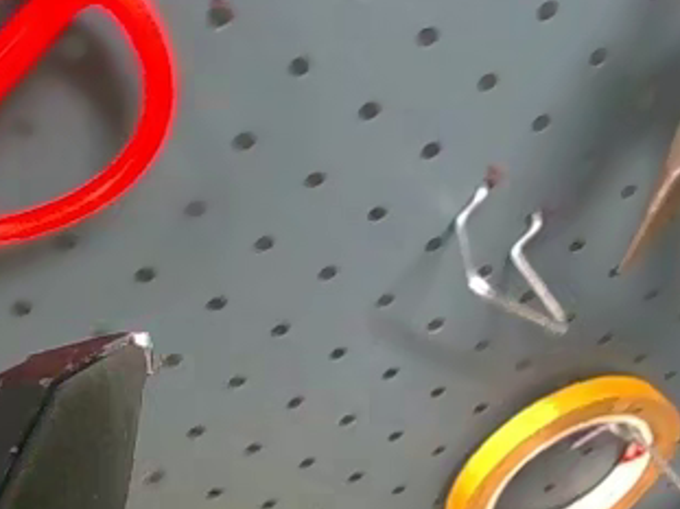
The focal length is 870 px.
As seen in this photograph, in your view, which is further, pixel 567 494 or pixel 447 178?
pixel 567 494

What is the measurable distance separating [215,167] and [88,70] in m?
0.040

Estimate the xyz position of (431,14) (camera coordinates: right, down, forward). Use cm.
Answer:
(2.3, -6.0, 21.6)

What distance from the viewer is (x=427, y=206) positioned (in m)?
0.251

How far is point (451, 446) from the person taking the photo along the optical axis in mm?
323

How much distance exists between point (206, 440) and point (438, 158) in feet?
0.392

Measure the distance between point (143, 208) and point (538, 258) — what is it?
128mm

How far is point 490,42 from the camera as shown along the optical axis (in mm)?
226

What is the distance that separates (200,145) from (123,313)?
0.181 ft

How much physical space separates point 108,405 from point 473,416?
9.40 inches

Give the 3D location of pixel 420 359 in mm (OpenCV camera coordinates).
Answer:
(27, 36, 289)

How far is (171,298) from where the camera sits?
0.796 feet

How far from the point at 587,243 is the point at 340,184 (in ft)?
0.304

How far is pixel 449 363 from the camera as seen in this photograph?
0.967 feet

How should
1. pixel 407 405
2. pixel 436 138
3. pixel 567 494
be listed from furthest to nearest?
pixel 567 494
pixel 407 405
pixel 436 138

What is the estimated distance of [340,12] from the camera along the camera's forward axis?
0.685ft

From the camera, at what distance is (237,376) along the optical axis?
26.9 cm

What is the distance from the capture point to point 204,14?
0.199 meters

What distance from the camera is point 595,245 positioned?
0.924 feet

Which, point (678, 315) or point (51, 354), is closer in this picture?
point (51, 354)

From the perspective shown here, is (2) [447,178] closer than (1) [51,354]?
No

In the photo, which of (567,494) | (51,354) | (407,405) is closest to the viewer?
(51,354)

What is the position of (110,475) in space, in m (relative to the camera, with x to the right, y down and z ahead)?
(-0.025, 0.024, 0.093)
